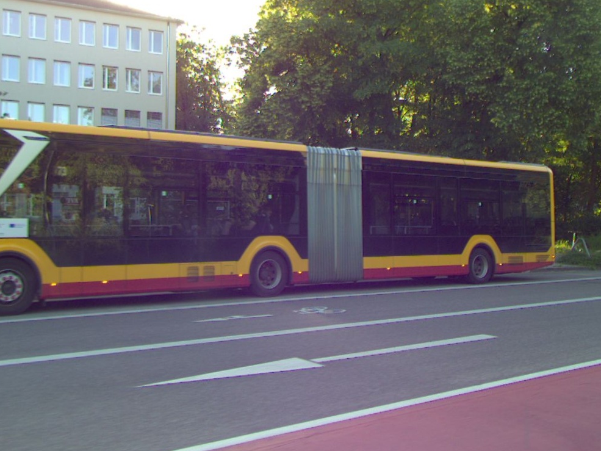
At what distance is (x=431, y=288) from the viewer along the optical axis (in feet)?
44.8

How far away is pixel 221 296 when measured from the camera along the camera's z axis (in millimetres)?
11877

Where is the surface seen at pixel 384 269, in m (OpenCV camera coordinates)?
(1.97, 1.01, 14.60)

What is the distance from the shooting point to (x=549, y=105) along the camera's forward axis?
21.9m

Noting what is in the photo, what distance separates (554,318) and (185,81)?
53823 millimetres

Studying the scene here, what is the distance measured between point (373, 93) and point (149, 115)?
27178 mm

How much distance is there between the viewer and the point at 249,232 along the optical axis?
12.4 metres

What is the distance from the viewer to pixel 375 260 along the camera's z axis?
47.5 feet

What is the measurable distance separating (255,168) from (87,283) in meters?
4.15

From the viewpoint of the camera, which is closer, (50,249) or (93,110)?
(50,249)

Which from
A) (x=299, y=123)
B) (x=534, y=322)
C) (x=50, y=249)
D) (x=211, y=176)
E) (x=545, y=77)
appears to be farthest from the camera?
(x=299, y=123)

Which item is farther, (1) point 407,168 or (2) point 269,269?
(1) point 407,168

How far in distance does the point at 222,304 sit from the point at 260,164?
11.0 ft

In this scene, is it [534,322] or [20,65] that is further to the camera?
[20,65]

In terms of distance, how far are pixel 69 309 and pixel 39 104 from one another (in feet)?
126

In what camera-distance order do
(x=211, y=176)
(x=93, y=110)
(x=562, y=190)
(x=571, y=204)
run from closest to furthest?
(x=211, y=176)
(x=571, y=204)
(x=93, y=110)
(x=562, y=190)

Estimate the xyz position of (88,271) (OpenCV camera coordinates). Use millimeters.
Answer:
(-3761, 780, 10444)

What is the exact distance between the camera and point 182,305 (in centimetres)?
1051

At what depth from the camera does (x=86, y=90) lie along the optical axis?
44.9 meters

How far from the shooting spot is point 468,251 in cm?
1637

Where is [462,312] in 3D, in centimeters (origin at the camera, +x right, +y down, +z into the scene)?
(253, 130, 974)

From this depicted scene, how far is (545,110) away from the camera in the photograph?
2204 centimetres

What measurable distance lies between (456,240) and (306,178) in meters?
4.90
